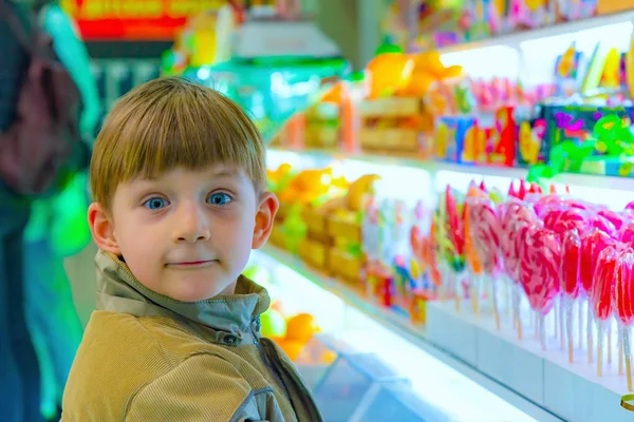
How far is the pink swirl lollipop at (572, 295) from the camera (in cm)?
185.7
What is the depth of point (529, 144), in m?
2.307
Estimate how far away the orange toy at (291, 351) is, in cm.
347.1
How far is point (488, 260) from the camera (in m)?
2.240
